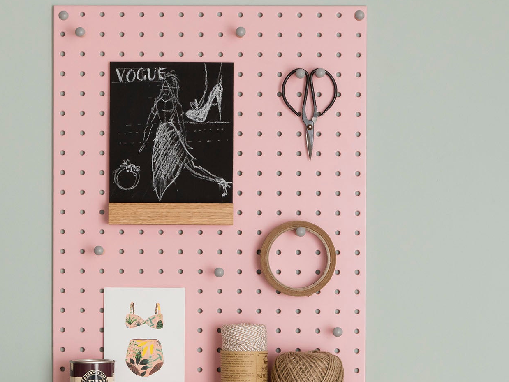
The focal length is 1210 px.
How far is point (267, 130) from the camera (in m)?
1.528
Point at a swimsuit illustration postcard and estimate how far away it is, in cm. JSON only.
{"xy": [145, 341], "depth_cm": 152.7}
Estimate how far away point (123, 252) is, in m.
1.535
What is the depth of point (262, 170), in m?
1.527
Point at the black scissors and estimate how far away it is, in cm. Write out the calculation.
Position in the image: (304, 102)
Endpoints: (308, 159), (309, 71)
Apparent size = √((309 − 308)² + (159 − 71)²) = 88 px
Physical size ≈ 10.9 cm
Depth = focal length × physical size ÷ apparent size = 1210 × 10.9 ÷ 88 = 149.9 cm
